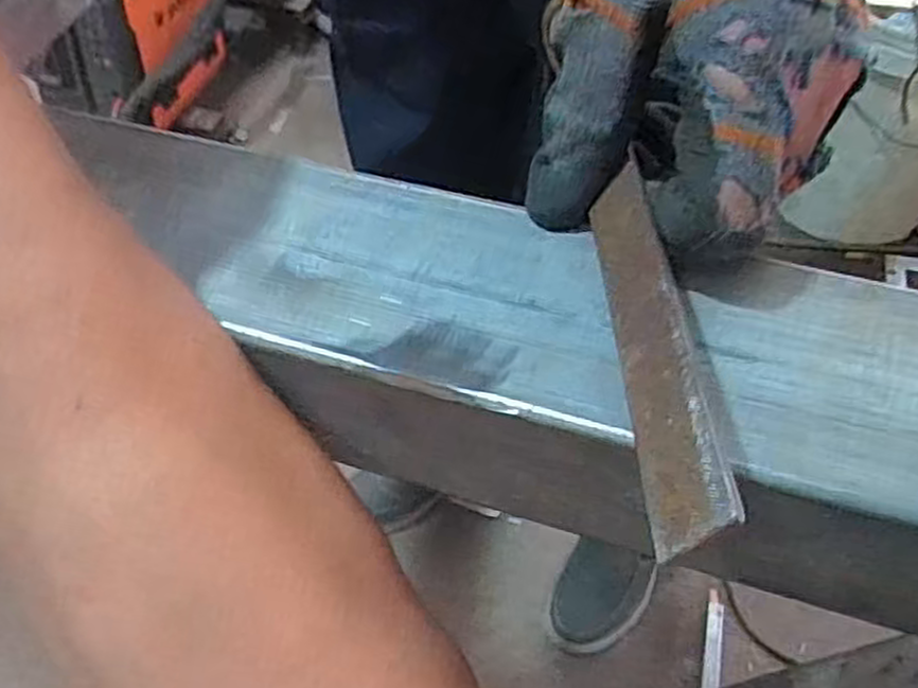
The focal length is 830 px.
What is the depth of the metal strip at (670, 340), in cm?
19.6
